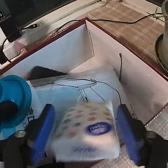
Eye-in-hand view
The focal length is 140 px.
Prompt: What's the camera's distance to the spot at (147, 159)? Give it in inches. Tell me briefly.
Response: Relative to the camera, the spot at (147, 159) sits at a depth of 2.5 in.

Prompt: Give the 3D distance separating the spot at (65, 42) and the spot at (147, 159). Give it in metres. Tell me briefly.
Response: The spot at (65, 42) and the spot at (147, 159) are 0.215 m apart.

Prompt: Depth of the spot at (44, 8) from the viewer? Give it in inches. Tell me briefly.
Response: Looking through the camera, the spot at (44, 8) is about 15.0 in away.

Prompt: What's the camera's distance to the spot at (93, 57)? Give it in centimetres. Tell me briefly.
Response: The camera is separated from the spot at (93, 57) by 30.4 cm.

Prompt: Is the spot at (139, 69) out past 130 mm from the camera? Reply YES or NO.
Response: YES

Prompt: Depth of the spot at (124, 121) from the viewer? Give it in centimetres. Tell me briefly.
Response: The range from the camera to the spot at (124, 121) is 9.7 cm.

